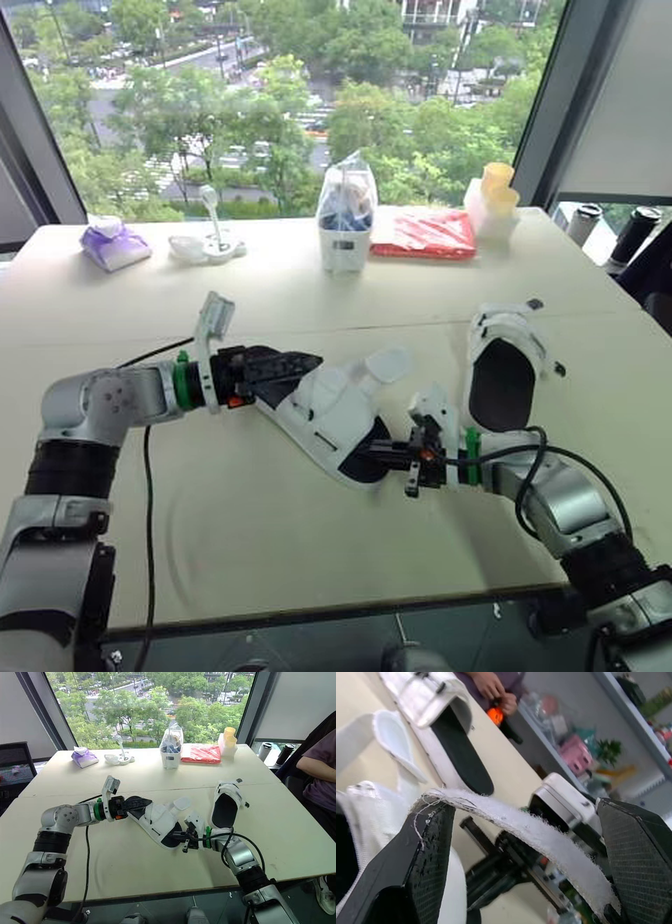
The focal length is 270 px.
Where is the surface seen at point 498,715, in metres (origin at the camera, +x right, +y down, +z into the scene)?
(-0.020, -0.300, 0.985)

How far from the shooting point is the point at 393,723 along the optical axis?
0.187 m

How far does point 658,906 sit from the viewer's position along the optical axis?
0.208ft

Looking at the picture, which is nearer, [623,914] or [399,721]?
[623,914]

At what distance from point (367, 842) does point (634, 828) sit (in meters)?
0.100

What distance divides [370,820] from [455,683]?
0.865ft

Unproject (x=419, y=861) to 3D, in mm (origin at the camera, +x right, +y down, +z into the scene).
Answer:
(-20, 15, 66)

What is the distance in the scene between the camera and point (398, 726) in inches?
7.56

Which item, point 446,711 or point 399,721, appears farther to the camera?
point 446,711

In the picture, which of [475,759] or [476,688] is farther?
[476,688]

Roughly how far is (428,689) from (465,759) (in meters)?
0.097

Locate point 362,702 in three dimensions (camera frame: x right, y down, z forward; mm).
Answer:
(-155, -104, 292)

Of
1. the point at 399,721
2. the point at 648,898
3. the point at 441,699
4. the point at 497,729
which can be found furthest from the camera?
the point at 497,729

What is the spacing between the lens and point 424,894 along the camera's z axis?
70 millimetres

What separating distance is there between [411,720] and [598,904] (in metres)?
0.322

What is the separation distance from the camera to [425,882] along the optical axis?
70 mm

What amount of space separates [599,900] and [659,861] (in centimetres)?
2.1

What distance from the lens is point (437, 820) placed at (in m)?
0.080

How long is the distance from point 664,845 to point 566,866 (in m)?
0.025

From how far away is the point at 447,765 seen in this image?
1.069ft

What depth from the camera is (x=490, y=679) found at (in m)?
0.894

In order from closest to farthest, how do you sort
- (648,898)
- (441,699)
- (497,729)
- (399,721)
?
(648,898), (399,721), (441,699), (497,729)

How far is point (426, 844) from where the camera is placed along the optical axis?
7.0cm
